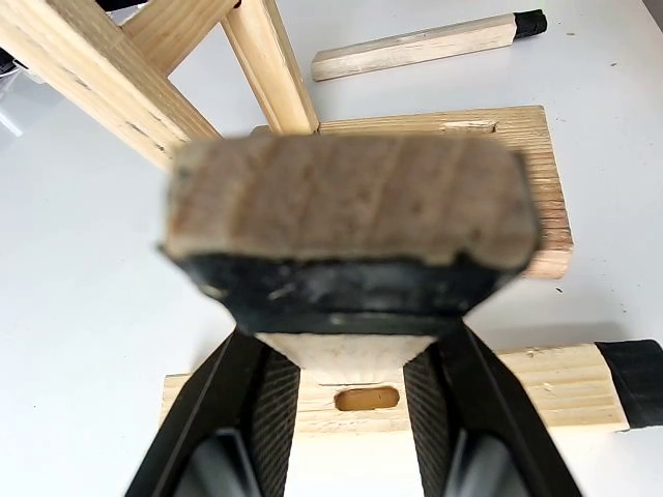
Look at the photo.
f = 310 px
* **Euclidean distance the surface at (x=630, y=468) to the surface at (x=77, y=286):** 14.5 in
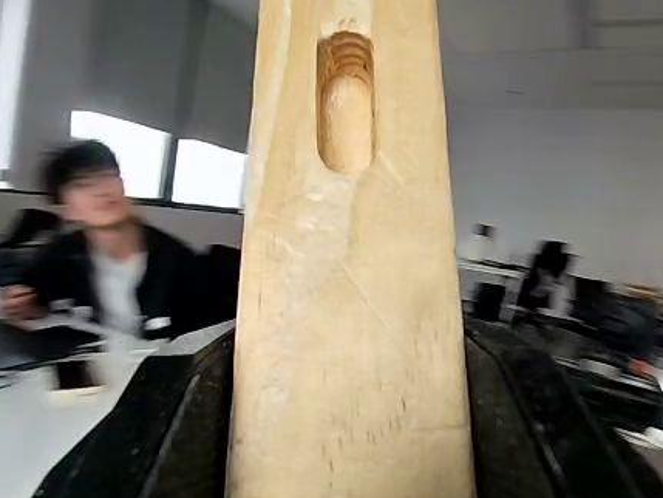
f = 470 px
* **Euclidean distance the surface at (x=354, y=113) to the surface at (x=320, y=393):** 2.1 in
